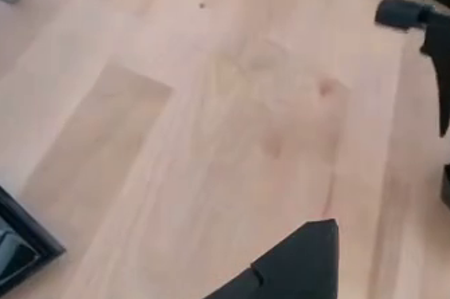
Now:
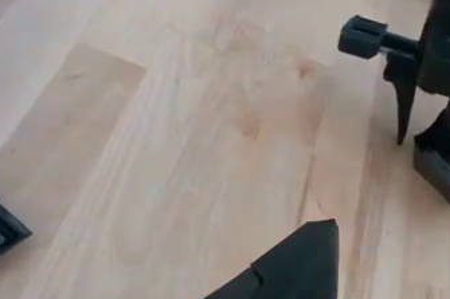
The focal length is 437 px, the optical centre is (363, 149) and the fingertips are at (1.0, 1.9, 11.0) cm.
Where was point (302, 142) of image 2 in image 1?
[323, 161]
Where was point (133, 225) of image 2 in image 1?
[161, 243]
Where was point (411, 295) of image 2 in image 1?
out of view
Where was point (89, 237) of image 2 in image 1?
[118, 255]
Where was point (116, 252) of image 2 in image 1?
[144, 269]
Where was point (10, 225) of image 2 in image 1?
[44, 242]
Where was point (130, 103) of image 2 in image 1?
[158, 122]
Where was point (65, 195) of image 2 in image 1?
[96, 212]
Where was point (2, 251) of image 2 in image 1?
[36, 267]
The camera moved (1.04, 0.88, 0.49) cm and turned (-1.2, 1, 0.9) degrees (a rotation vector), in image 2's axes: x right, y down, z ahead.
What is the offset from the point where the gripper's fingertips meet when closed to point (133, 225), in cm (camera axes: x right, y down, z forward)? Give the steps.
In image 1: (161, 243)
Lens distortion: small
With the camera's turn undone = (161, 243) rotated by (1.2, -1, -0.9) degrees = (154, 237)
Shift in x = 154 − 133 = 21 px
Pixels from centre = 154 − 363 = -209 px
Depth = (focal length × move right − pixels from centre × move ahead) / shift = (437 × 1.04 − (-209) × 0.49) / 21 = (454.48 − (-102.41)) / 21 = 556.89 / 21 = 26.5 cm
Right of the camera ≈ -14.1 cm
Down from the camera ≈ 4.7 cm
Offset = (right, down, depth) − fingertips = (-14.1, 4.7, 26.5) − (1.0, 1.9, 11.0) = (-15.1, 2.8, 15.5) cm
Between the fingers? no
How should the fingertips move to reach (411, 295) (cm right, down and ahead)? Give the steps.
In image 1: out of view, so can't triangulate
Depth ≈ 33.7 cm
Right of the camera ≈ 3.8 cm
Down from the camera ≈ 11.4 cm
Offset = (right, down, depth) − fingertips = (3.8, 11.4, 33.7) − (1.0, 1.9, 11.0) = (2.8, 9.5, 22.7) cm
Between the fingers? no
